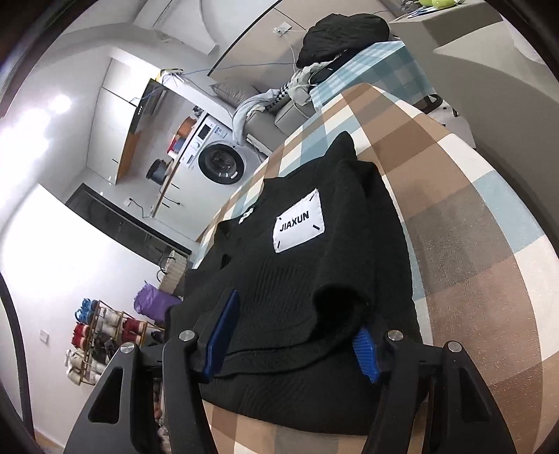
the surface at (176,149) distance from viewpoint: 234.0 cm
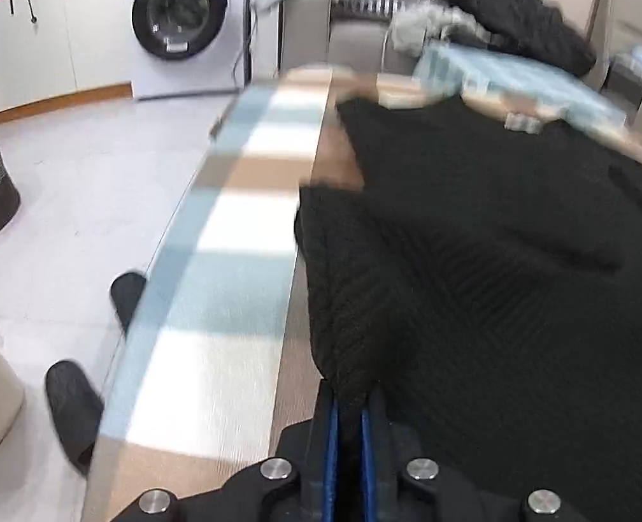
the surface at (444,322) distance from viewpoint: 18.5 cm
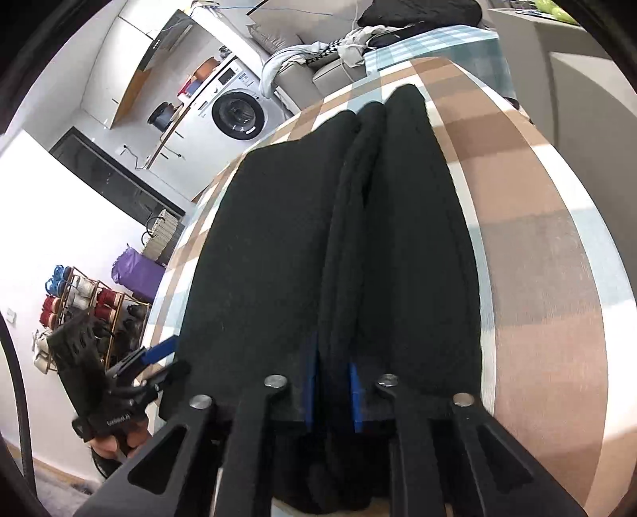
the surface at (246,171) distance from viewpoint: 25.6 cm
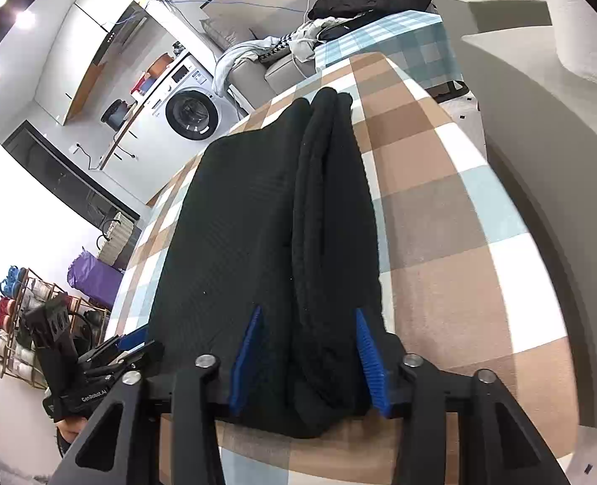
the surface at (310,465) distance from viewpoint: 11.2 cm
